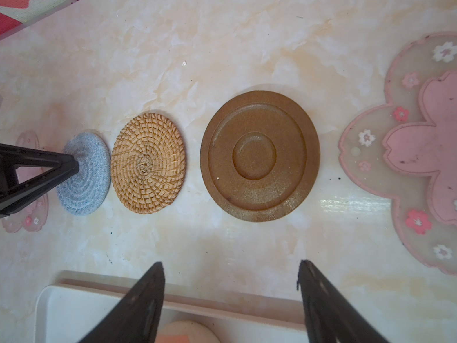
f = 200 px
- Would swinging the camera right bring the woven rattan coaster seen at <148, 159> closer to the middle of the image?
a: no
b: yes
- a: no
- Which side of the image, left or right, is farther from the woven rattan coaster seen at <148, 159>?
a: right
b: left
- a: right
